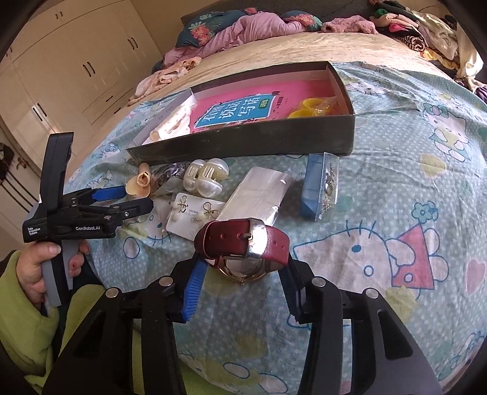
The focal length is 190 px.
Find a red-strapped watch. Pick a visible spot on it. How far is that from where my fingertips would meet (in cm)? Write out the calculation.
Where the fingertips would meet: at (243, 251), depth ~ 12.9 cm
Red-strapped watch: at (247, 249), depth ~ 7.1 cm
Forward = object depth - fingertip depth = 7.1 - 12.9 = -5.8 cm
Right of the fingertips ~ 0.1 cm
Down from the fingertips ~ -1.7 cm
Total distance = sqrt(forward**2 + right**2 + down**2) = sqrt((-5.8)**2 + 0.1**2 + (-1.7)**2) = 6.0 cm
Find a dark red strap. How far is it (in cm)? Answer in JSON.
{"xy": [218, 239], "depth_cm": 7.8}
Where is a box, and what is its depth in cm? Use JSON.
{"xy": [239, 115], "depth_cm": 25.2}
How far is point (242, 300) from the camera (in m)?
0.119
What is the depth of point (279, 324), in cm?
10.0
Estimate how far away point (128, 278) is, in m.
0.166
